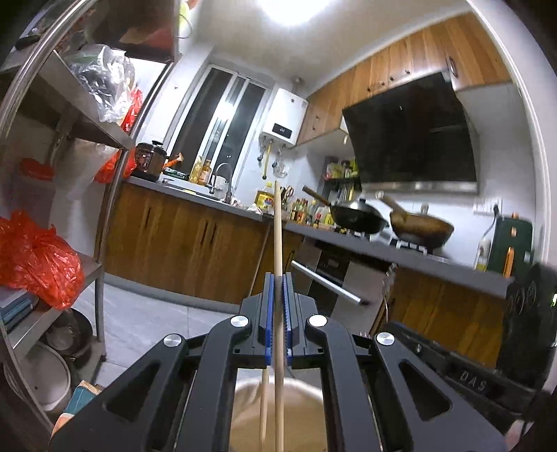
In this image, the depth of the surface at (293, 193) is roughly 1.93 m.
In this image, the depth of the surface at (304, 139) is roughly 1.83 m.
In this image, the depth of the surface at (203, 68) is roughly 1.68 m.
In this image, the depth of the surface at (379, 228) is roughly 1.10 m.
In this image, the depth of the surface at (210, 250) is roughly 1.40 m.
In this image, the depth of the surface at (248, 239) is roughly 1.50 m.
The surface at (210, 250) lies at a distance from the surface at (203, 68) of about 1.85 m.
